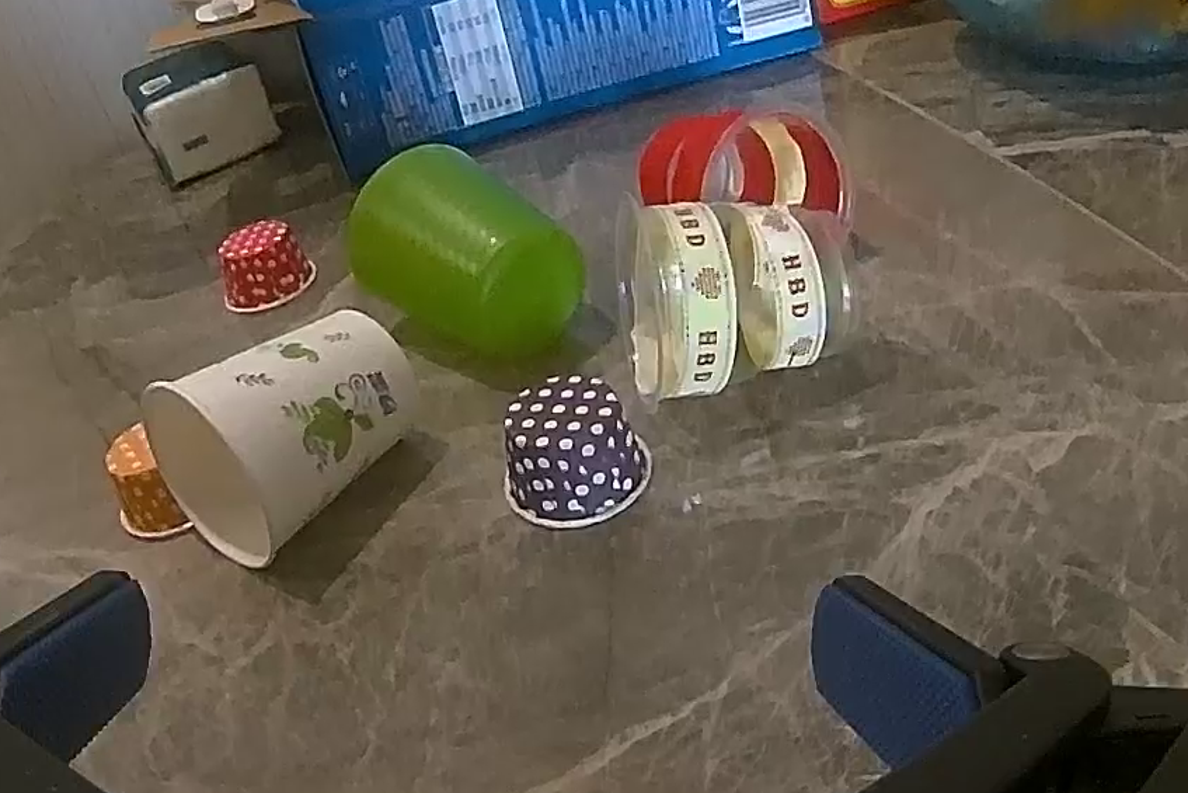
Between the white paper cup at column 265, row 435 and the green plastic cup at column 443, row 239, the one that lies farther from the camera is the green plastic cup.
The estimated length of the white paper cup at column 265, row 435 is ninety-seven millimetres.
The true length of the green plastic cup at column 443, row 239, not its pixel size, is one hundred two millimetres.
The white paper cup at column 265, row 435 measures fifty-nine millimetres across.
